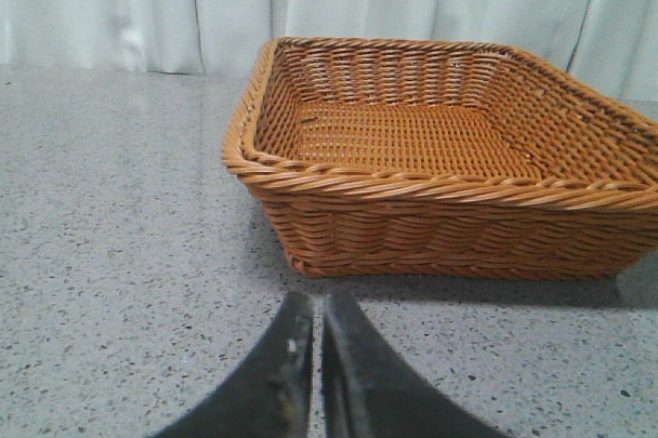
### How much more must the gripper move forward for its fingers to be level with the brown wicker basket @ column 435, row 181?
approximately 4.2 in

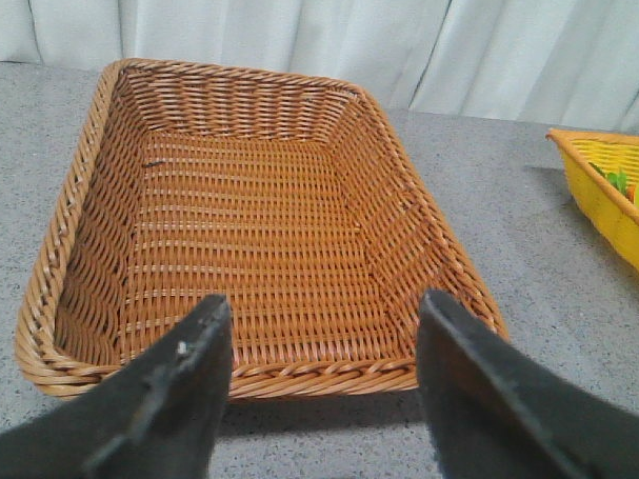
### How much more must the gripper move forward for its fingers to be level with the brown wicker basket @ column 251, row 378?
approximately 3.6 in

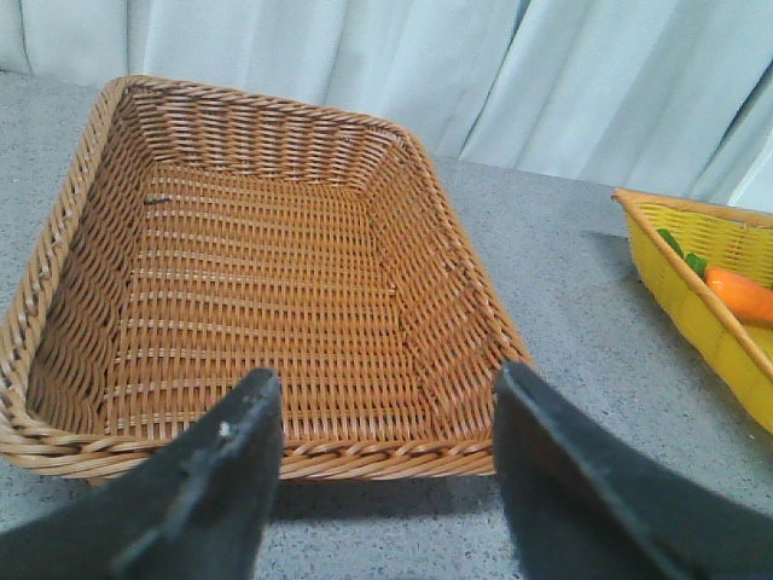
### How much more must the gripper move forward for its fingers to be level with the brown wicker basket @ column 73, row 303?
approximately 6.5 in

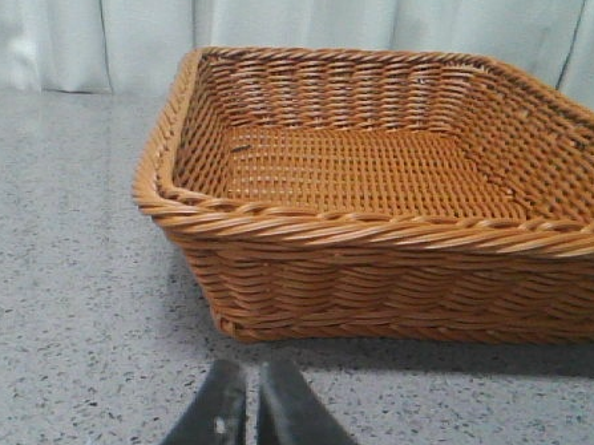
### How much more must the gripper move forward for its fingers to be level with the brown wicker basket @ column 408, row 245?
approximately 4.1 in

